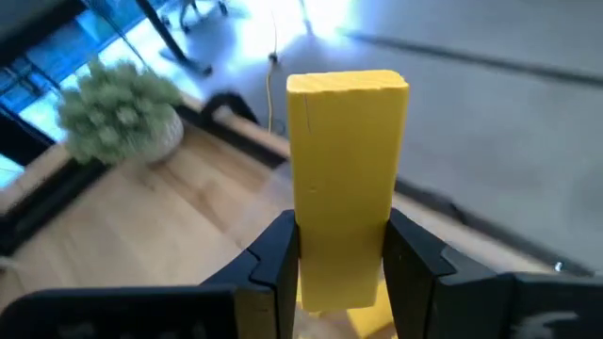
Input: Give me the width of the yellow bar at (346, 179), please. In inches, please.
Output: To fit around the yellow bar at (346, 179), the fingers should spread 1.1 inches.
Input: What's the camera's distance to the yellow bar at (346, 179) in inches?
Output: The camera is separated from the yellow bar at (346, 179) by 3.5 inches.
